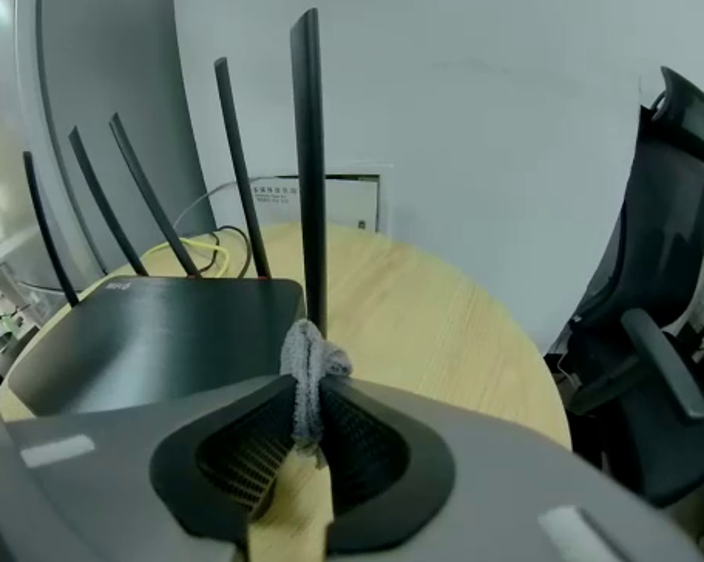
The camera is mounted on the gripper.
depth of the cloth
(Unit: mm)
106 mm
In this photo, does the point at (377, 230) lie less than 200 mm from the point the shot was taken from? Reply YES or NO.
NO
